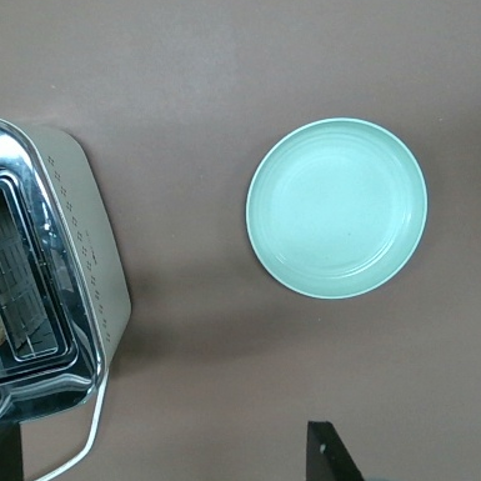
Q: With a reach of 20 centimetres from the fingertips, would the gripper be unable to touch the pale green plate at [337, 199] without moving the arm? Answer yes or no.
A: Yes
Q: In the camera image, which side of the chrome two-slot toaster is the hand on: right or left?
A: right
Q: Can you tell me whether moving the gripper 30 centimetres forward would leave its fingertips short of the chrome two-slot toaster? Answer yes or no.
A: No
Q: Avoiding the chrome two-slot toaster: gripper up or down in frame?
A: down
